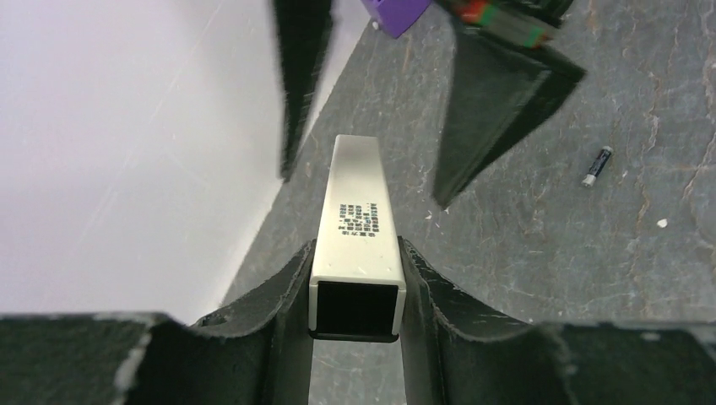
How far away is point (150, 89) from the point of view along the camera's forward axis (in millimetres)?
538

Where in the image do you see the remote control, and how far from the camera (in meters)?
(357, 181), 0.171 meters

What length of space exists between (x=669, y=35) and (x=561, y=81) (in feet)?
1.104

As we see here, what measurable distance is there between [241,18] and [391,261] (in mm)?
625

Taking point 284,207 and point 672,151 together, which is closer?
point 672,151

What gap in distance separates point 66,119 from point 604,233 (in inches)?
25.65

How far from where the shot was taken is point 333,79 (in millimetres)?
730

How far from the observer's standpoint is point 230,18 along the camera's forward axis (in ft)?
1.942

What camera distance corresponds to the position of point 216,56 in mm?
589

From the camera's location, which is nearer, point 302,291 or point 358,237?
point 302,291

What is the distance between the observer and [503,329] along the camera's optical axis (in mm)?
63

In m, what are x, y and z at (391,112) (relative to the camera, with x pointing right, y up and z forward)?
(0.044, 0.142, 0.575)

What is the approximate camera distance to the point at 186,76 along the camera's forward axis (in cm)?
56.6

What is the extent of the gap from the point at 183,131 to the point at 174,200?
113 millimetres

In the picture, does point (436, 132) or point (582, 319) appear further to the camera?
point (436, 132)

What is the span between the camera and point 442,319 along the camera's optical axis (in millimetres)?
73

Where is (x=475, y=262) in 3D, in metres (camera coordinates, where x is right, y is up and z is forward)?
(0.120, -0.065, 0.389)

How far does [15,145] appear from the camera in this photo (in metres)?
0.455
